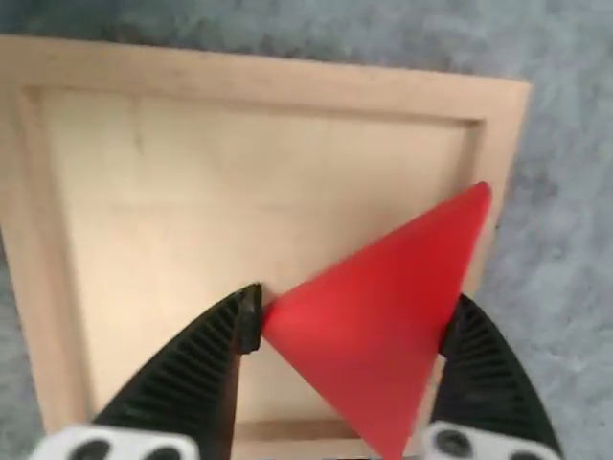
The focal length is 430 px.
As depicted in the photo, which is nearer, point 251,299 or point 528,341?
point 251,299

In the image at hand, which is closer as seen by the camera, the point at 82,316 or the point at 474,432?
the point at 474,432

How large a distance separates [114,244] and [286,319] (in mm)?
48

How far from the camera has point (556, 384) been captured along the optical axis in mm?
159

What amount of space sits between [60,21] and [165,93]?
26 mm

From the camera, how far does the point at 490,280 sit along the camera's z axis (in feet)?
0.446

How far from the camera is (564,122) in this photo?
0.118 meters

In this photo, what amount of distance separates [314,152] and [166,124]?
0.116 feet

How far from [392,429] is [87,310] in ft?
0.315

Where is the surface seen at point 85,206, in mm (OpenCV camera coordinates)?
(-55, -6, 105)

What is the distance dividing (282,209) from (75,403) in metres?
0.082

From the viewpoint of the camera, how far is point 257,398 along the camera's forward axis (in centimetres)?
13.7

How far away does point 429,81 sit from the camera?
0.100 metres

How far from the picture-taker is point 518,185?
0.124m

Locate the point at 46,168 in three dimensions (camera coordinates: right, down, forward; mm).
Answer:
(-60, -14, 97)

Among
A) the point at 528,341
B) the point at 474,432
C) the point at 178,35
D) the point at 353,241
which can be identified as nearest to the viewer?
the point at 474,432

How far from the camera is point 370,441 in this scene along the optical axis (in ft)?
0.451

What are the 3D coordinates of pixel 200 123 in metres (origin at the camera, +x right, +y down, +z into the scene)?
(-0.027, -0.025, 0.101)

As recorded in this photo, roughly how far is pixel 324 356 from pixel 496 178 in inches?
2.60

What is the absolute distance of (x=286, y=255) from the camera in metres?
0.118

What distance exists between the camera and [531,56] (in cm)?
11.0

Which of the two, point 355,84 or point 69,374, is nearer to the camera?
point 355,84

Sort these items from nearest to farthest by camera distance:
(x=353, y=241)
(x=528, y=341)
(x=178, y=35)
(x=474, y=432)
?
1. (x=474, y=432)
2. (x=178, y=35)
3. (x=353, y=241)
4. (x=528, y=341)
